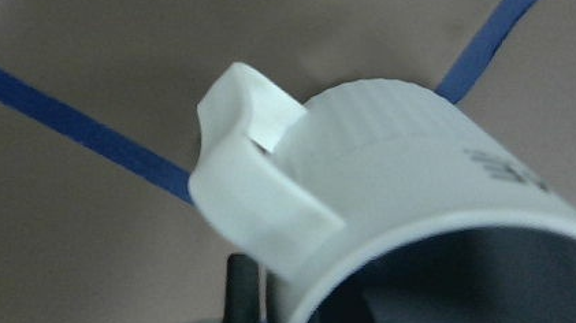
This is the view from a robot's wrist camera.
Please tell me the depth of the handle as seen from the camera. Measure in centimetres. Leave out the unit.
13.1

To center the handle on the gripper's axis, what sideways and vertical motion is required? Measure in centimetres. Leave out the unit. Positive means right and up.
(-1.1, 3.4)

